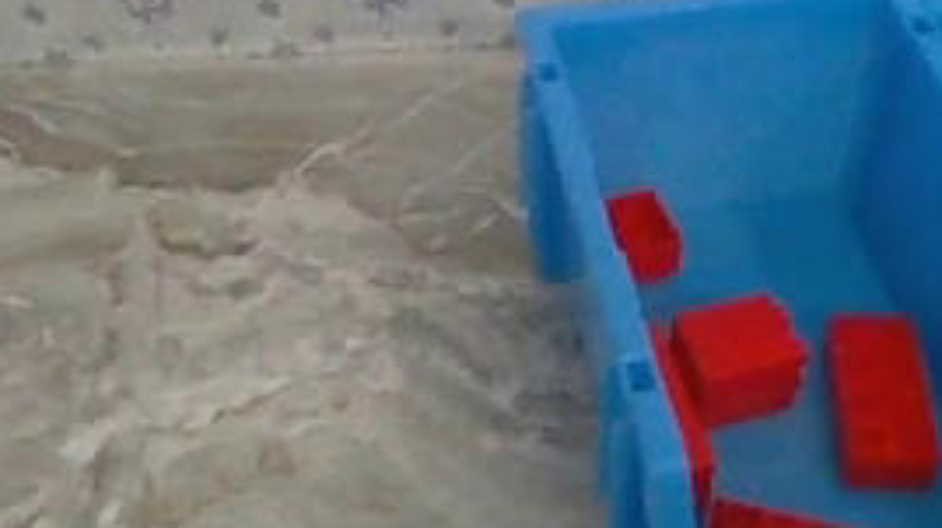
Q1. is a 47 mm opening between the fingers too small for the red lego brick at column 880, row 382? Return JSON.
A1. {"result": false}

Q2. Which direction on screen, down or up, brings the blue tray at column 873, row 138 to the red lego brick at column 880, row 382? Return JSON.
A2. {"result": "down"}

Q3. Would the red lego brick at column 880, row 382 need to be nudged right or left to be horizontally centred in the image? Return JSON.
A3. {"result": "left"}

